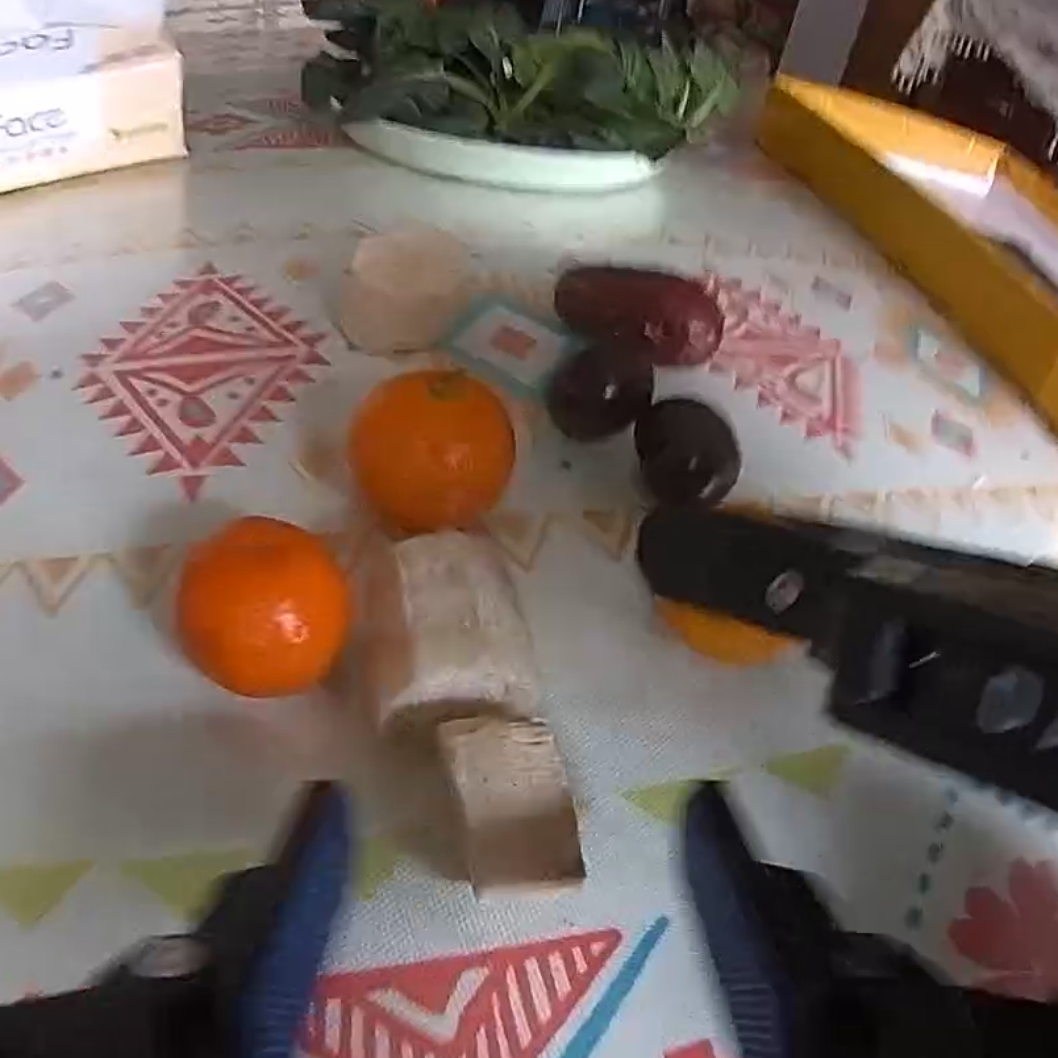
To get the tissue box @ (55, 101) over to the beige fruit chunk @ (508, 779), would it have to move closer to the camera or farther from the camera?
closer
State whether the beige fruit chunk lies to the right or left of the tissue box @ (55, 101) as seen in the image.
right
Up or down in the image: which way must the beige fruit chunk move to reach the tissue box @ (55, 101)?
up
